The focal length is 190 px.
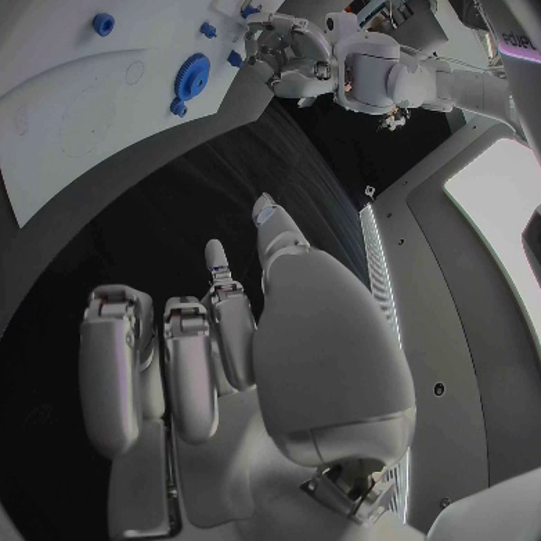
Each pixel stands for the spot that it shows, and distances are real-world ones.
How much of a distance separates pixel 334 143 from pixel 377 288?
1922mm

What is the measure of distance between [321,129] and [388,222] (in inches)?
59.40

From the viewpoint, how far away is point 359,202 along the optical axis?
3.038 m

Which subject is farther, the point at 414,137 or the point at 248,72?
the point at 414,137

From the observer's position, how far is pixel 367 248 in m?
2.488

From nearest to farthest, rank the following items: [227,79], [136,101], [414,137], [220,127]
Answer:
[136,101]
[227,79]
[220,127]
[414,137]

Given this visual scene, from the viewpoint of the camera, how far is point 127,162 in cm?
21.2

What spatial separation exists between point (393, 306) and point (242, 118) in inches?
72.10

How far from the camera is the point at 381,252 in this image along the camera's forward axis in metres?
2.179

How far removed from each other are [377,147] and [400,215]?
3.276ft

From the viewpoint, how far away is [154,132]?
0.218 meters

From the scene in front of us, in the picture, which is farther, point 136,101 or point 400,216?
point 400,216

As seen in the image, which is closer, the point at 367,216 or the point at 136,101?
the point at 136,101

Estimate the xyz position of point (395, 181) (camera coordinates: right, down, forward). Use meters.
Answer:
(2.127, -1.227, 2.661)

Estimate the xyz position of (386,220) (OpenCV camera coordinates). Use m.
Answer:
(1.702, -0.596, 2.404)

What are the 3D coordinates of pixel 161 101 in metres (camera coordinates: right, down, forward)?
(-0.144, -0.183, 0.186)

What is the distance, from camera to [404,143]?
2.279 metres

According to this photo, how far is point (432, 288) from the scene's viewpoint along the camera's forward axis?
4.337 ft

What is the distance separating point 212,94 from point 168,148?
11.8 centimetres

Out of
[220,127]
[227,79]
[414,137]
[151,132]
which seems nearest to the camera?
[151,132]

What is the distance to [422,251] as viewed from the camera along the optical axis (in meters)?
1.599

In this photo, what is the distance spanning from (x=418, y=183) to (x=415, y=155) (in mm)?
596

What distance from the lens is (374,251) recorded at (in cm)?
231.3
